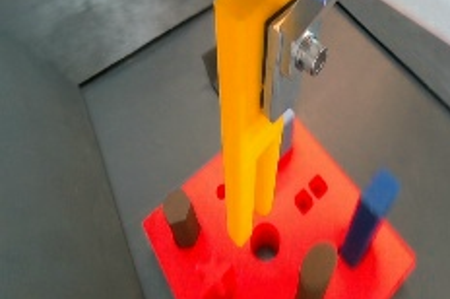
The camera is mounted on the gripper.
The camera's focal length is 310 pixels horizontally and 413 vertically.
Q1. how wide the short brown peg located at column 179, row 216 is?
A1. Approx. 2.9 cm.

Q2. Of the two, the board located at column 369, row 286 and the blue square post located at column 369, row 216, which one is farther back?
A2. The board.

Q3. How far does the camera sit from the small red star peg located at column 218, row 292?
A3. Approx. 28.8 cm.

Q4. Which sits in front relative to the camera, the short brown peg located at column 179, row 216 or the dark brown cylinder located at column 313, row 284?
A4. The dark brown cylinder.

